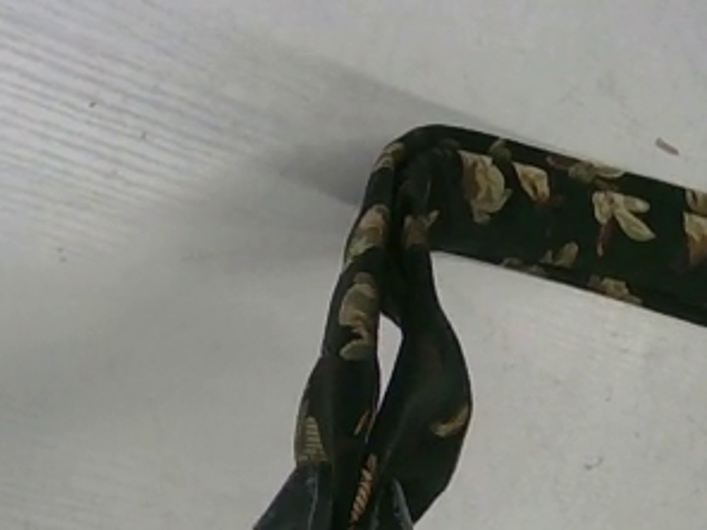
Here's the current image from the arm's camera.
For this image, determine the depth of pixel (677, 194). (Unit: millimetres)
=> 363mm
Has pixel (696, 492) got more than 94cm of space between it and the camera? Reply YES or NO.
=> NO
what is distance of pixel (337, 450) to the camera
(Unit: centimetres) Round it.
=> 14cm
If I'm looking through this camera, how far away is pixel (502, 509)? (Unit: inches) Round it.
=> 14in
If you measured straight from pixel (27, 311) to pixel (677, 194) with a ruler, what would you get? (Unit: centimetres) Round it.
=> 24cm
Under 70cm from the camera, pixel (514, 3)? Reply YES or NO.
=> YES
